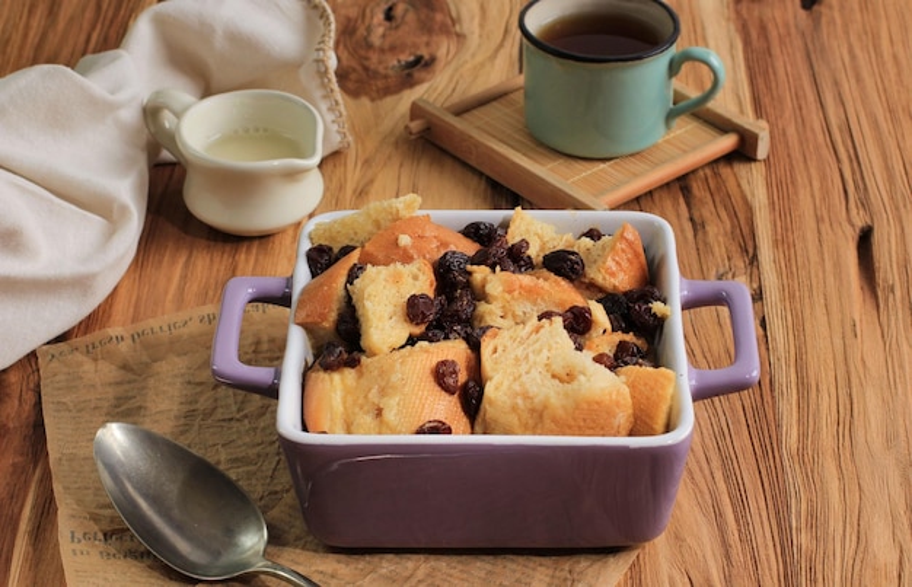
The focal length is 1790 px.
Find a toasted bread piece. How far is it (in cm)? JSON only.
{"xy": [389, 392], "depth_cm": 65.8}
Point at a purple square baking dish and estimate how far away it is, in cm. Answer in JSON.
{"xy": [491, 463], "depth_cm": 64.1}
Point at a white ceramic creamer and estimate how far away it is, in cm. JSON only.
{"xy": [242, 156], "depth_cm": 84.5}
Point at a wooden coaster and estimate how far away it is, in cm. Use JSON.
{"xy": [570, 175], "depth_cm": 85.4}
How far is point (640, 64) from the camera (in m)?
0.83
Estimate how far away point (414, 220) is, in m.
0.71
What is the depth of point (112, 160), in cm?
84.3
